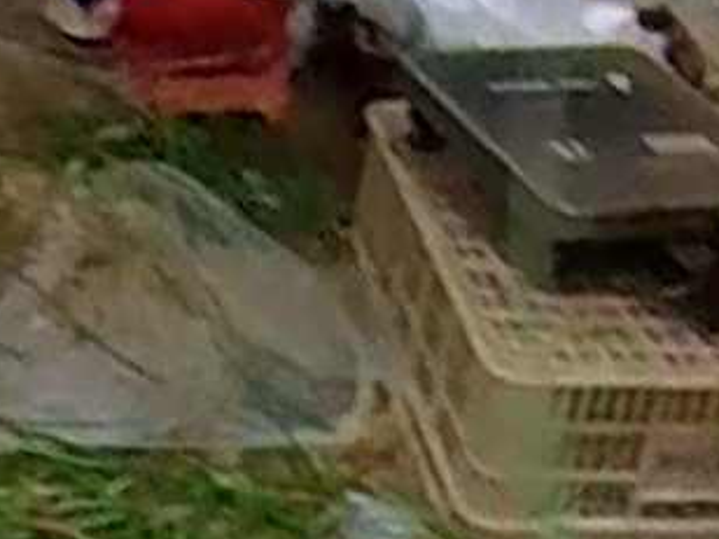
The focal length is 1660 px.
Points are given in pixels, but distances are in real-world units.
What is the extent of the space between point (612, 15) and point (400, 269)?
0.84 metres

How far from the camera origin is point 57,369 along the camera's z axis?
155.3cm

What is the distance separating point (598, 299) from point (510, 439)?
14.7 centimetres

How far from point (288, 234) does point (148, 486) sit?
1.706 feet

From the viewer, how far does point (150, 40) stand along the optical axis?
1.91 m

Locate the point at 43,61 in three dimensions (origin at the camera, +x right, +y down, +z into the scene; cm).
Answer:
(-36.0, -23.7, 188.7)

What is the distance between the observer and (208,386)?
4.861 ft

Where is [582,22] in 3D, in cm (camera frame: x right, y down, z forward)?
(30.1, -33.4, 225.2)

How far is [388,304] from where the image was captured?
163.6cm

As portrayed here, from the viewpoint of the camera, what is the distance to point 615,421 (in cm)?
134.1

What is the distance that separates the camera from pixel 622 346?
4.524ft

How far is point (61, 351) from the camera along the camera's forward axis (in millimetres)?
1556

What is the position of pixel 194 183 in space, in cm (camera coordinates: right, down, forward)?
(-16.8, -8.8, 169.3)

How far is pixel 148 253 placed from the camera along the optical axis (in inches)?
65.97

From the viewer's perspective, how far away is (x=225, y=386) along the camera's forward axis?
1.50m

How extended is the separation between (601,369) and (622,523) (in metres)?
0.13

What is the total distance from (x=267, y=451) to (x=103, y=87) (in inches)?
25.62
